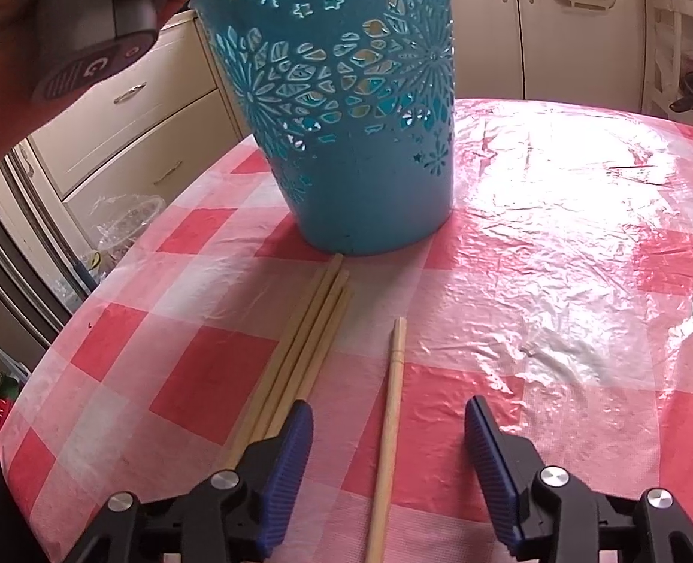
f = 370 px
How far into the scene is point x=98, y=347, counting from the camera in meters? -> around 0.208 m
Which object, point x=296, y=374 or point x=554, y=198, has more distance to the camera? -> point x=554, y=198
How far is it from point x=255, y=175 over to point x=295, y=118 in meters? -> around 0.193 m
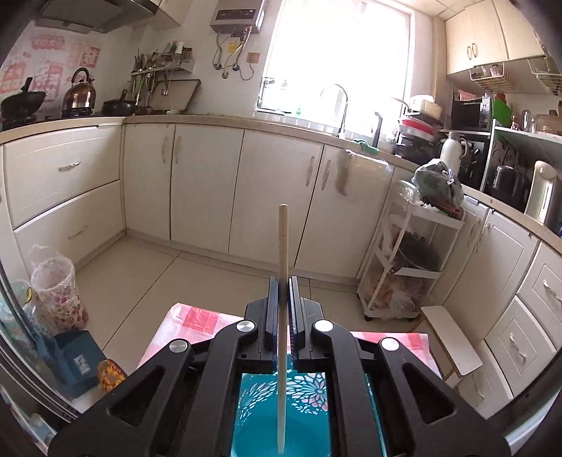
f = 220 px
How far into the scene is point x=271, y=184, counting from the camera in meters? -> around 1.010 m
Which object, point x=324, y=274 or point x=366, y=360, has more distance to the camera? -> point x=324, y=274
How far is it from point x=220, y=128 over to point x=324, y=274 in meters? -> around 0.946 m
